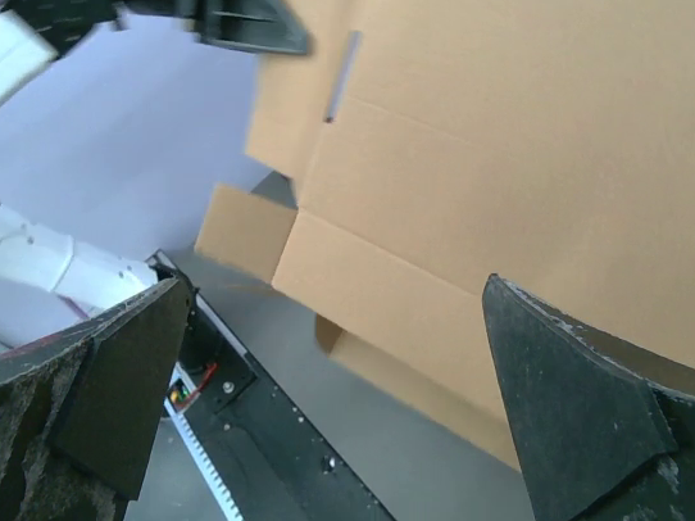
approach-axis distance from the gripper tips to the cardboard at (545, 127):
5.0 inches
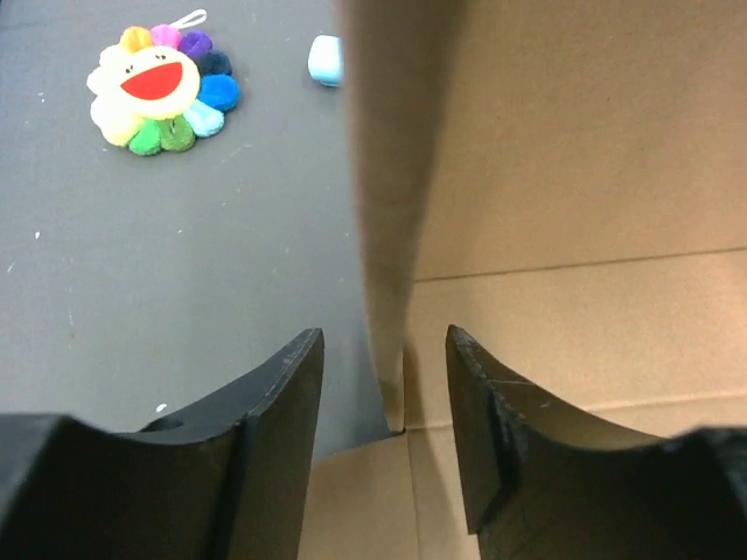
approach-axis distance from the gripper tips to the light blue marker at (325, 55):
5.8 inches
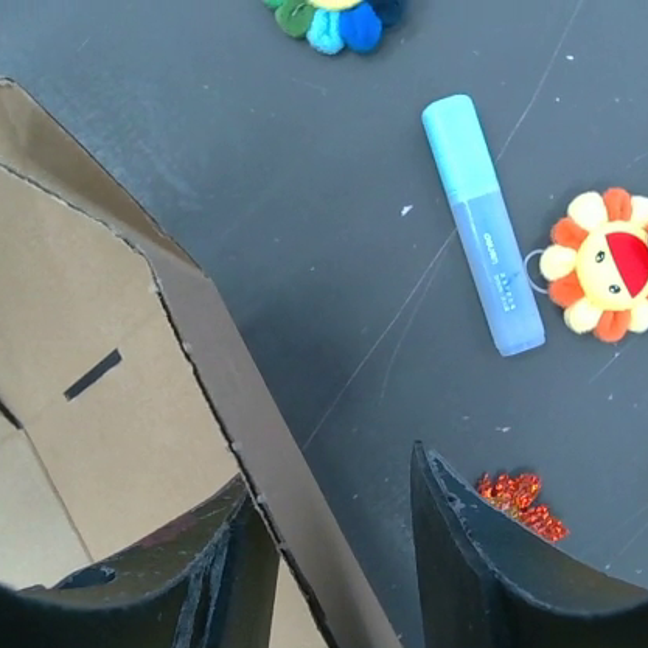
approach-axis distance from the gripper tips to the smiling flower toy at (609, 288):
4.9 inches
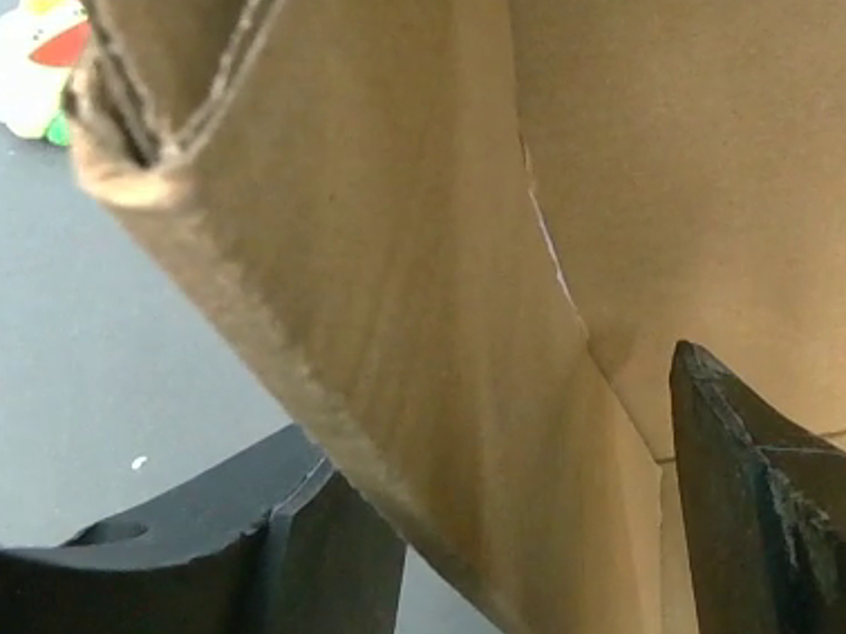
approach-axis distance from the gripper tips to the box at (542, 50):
0.8 inches
